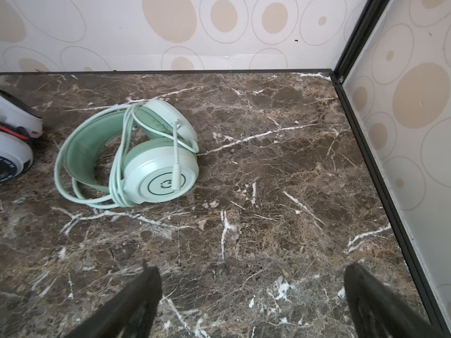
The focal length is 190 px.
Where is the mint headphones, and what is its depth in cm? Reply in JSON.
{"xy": [157, 167], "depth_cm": 24.6}
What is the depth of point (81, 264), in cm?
27.0
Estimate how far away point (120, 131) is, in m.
0.36
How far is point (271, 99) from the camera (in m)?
0.44
